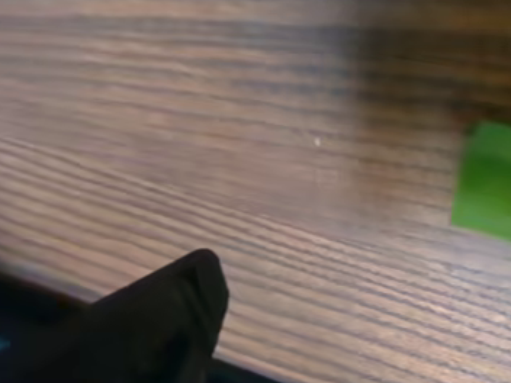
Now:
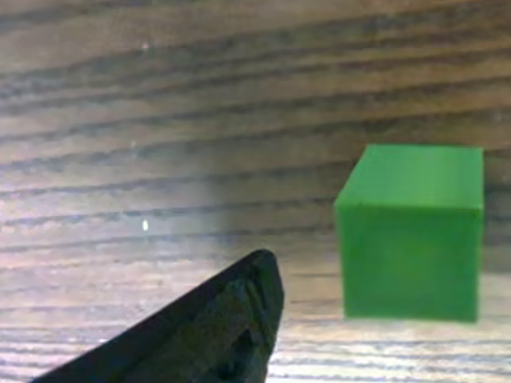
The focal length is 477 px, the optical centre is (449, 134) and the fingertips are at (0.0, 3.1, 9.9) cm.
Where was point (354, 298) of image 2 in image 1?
[457, 213]
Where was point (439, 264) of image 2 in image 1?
out of view
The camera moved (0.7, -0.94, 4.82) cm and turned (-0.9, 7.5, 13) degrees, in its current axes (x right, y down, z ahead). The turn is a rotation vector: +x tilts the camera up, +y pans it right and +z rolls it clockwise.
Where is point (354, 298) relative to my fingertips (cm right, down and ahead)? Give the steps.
Same point in image 1: (457, 213)
Lens distortion: small
With the camera's turn undone = (457, 213) rotated by (0.9, -7.5, -13) degrees = (412, 209)
Parallax in y = 209 - 298 = -89 px
Pixels from centre = 209 - 134 = 75 px
Depth = (focal length * move down - pixels from centre * move ahead) / parallax = (477 * (-0.94) - 75 * 4.82) / (-89) = (-448.38 - 361.5) / (-89) = -809.88 / (-89) = 9.1 cm
Right of the camera = (x - centre x) * depth / focal length = (354 - 449) * 9.1 / 477 = -1.8 cm
Down from the camera = (y - centre y) * depth / focal length = (298 - 134) * 9.1 / 477 = 3.1 cm
Offset = (right, down, depth) - fingertips = (-1.8, 3.1, 9.1) - (0.0, 3.1, 9.9) = (-1.8, 0.0, -0.8) cm
Would closing now pinch that exact spot? yes
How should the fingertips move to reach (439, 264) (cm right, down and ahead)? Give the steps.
Same point in image 1: out of view, so can't triangulate
Estimated depth ≈ 8.6 cm
Right of the camera = (x - centre x) * depth / focal length = (439 - 449) * 8.6 / 477 = -0.2 cm
Down from the camera = (y - centre y) * depth / focal length = (264 - 134) * 8.6 / 477 = 2.3 cm
Offset = (right, down, depth) - fingertips = (-0.2, 2.3, 8.6) - (0.0, 3.1, 9.9) = (-0.2, -0.8, -1.3) cm
Would closing now pinch that exact spot? maybe
